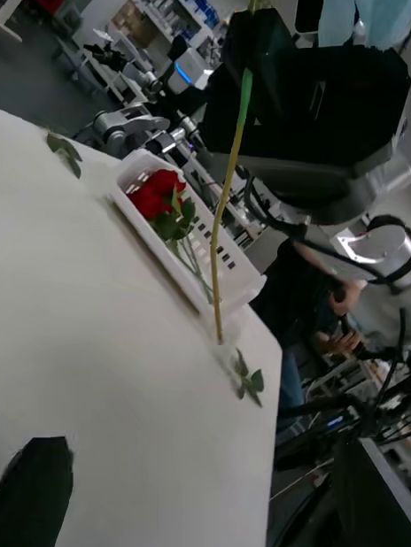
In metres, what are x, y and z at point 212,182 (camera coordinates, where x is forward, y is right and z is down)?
(2.903, 0.056, -0.758)

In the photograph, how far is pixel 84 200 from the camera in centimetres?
60.5

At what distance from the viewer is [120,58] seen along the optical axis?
1.927m

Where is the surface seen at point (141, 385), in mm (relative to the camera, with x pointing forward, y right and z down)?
(402, -74, 130)

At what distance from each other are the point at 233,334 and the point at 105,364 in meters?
0.437

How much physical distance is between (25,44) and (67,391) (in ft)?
16.453

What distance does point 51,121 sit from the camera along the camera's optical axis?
10.284ft

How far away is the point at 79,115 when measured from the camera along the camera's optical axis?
3.901 metres

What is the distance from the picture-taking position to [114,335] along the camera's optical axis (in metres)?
0.422

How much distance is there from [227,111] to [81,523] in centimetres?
30.0

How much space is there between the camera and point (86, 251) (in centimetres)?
49.8

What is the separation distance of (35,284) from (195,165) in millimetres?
2746

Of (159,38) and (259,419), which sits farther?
(159,38)

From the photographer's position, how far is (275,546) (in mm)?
1325

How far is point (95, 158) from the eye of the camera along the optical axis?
0.804 meters

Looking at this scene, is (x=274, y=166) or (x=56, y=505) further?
(x=274, y=166)

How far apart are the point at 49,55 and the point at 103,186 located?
498.9 centimetres

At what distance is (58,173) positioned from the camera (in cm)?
59.4

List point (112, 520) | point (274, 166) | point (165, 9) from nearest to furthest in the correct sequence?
point (274, 166) → point (112, 520) → point (165, 9)

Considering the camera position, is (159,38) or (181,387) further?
(159,38)

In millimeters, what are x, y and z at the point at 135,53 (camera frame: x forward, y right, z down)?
(5857, -1195, -3747)

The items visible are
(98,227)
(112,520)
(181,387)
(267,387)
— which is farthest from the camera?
(267,387)

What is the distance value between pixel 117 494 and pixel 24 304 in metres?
0.194
